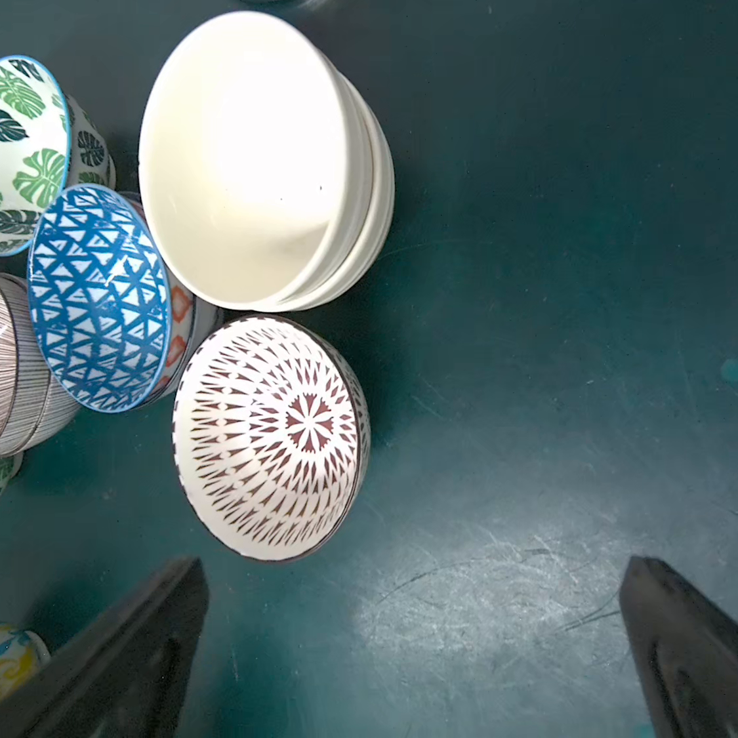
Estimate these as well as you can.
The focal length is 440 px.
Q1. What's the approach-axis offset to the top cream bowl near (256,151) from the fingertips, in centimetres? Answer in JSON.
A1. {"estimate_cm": 19.8}

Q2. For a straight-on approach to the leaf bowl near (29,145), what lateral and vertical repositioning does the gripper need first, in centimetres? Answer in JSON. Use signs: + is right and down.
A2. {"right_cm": -28.8, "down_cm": -5.9}

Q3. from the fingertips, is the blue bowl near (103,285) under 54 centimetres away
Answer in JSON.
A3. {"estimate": true}

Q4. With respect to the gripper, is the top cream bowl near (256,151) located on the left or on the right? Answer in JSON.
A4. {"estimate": "left"}

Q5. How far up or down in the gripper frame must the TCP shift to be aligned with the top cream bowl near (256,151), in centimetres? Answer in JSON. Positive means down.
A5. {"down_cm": -6.4}

